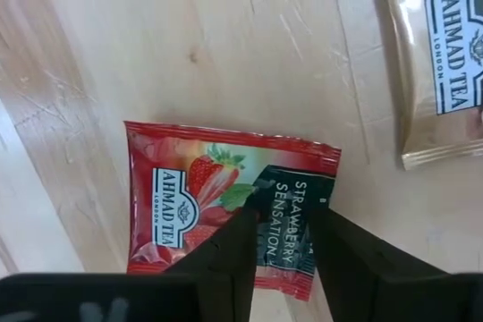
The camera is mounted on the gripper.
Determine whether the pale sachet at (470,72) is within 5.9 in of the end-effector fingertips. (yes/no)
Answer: Yes
